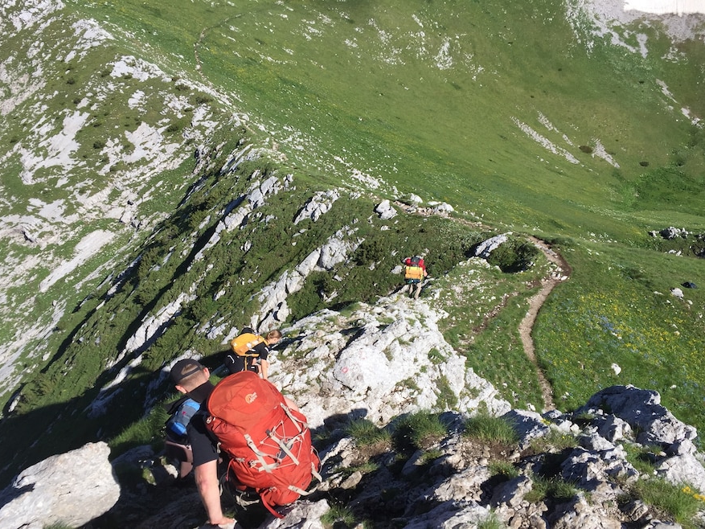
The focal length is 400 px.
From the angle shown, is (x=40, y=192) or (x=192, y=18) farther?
(x=192, y=18)

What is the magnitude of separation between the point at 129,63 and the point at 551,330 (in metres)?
58.6

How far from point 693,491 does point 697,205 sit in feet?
278

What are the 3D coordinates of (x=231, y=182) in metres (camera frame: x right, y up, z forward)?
(-12.07, 8.17, 39.44)

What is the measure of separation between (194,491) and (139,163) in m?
46.6

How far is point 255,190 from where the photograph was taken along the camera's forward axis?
118ft

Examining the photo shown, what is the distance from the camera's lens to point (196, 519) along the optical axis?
818 centimetres

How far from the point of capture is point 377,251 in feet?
95.4

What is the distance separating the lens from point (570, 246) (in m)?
31.9

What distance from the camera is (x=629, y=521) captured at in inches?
280

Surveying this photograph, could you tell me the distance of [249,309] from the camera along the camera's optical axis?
27679mm

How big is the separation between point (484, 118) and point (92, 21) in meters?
68.4

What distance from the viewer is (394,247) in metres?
29.5

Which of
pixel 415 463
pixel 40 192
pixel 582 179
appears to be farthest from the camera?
pixel 582 179

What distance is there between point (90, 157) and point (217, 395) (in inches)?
2029

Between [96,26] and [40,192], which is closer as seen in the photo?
[40,192]

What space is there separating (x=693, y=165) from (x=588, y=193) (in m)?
34.6

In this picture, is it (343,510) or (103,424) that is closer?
(343,510)

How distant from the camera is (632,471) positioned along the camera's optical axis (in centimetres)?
815

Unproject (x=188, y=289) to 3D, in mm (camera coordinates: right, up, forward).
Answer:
(-13216, -1966, 31909)

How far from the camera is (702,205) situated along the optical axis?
72.3m

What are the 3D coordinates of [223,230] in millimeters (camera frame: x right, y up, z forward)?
(-11318, 2985, 34674)

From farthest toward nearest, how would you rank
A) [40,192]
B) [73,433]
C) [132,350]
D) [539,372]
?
[40,192] → [132,350] → [73,433] → [539,372]
